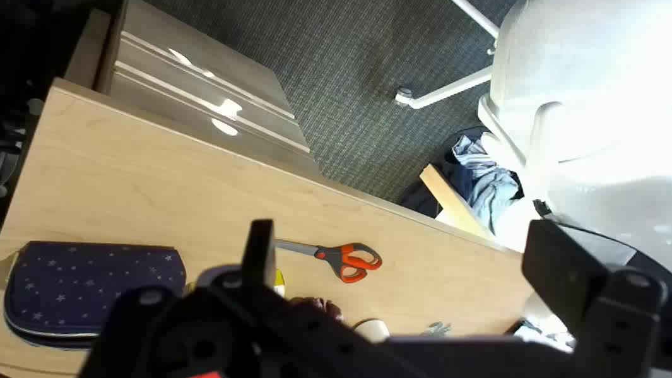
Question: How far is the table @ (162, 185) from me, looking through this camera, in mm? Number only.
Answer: 544

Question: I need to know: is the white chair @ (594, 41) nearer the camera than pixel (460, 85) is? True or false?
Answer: True

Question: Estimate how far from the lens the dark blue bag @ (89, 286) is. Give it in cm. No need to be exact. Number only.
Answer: 52

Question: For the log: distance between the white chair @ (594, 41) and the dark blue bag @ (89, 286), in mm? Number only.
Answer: 1029

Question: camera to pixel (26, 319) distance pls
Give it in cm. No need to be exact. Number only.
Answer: 47

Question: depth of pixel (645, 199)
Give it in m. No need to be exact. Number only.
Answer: 1.01

